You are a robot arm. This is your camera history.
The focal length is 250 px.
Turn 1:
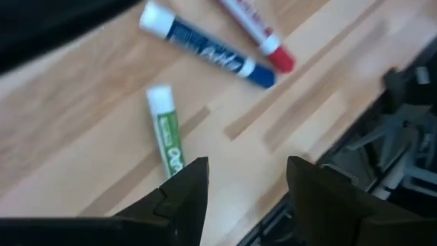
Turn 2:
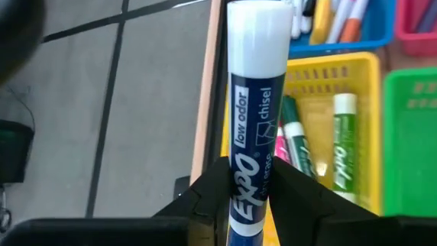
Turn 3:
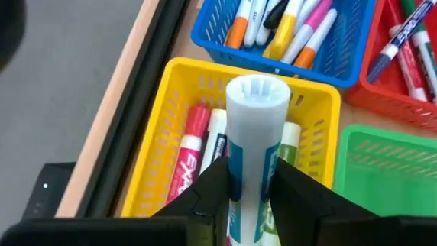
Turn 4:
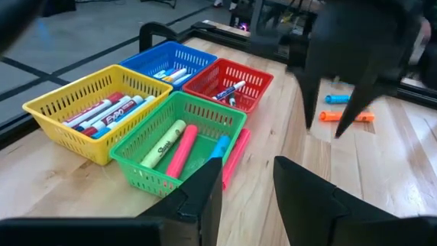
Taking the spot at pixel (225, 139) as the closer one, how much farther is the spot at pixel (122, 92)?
0.059 metres
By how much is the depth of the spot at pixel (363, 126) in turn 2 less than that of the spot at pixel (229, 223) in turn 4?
0.088 metres
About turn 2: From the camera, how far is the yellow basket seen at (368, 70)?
0.168 metres
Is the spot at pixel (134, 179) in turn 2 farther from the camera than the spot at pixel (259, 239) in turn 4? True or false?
True
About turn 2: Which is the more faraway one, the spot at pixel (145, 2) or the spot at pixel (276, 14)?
The spot at pixel (145, 2)
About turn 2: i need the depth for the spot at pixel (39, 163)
2.031 metres
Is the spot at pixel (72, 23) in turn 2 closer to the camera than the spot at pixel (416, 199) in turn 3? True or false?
False
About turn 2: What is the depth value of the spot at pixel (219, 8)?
0.299 metres
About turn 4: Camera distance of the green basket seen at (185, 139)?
0.344 metres
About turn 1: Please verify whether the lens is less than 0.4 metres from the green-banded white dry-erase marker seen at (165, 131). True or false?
True
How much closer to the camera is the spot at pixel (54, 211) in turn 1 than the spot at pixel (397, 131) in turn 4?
0.304 metres
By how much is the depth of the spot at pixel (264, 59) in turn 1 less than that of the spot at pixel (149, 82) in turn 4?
0.159 metres
